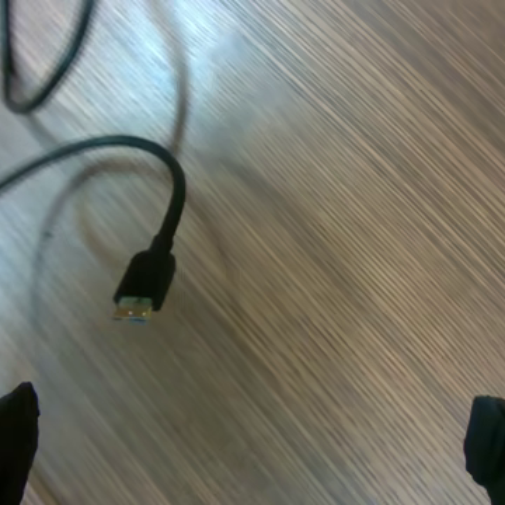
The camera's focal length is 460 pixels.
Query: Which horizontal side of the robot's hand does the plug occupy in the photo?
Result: left
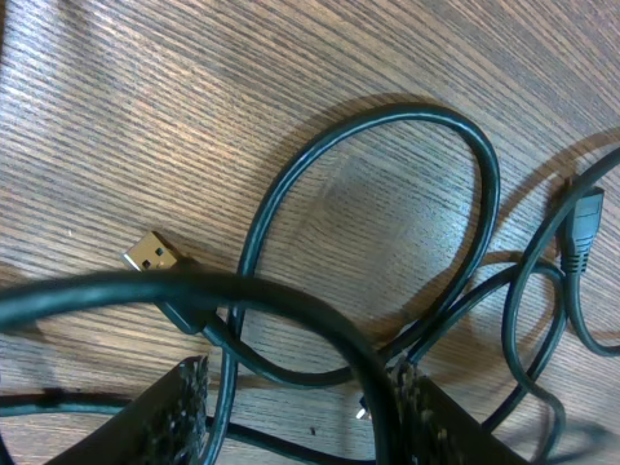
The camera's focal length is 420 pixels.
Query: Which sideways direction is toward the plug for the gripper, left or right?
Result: right
